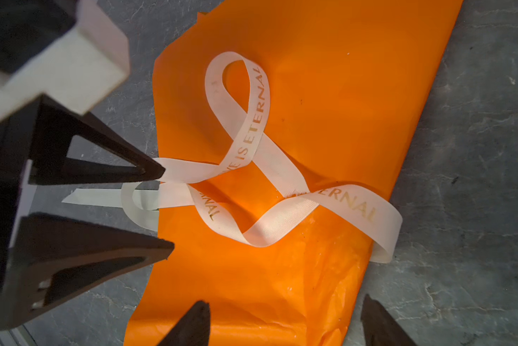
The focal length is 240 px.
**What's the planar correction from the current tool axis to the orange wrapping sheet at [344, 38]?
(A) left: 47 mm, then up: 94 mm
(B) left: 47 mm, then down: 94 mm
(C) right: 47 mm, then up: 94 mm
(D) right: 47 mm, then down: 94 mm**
(C)

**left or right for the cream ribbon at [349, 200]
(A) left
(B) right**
(B)

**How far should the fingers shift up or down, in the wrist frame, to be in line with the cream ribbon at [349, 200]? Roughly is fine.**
up: 3 mm

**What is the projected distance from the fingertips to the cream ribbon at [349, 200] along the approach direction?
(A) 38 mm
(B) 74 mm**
(B)

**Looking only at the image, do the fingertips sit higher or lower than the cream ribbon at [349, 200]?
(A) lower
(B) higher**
(A)

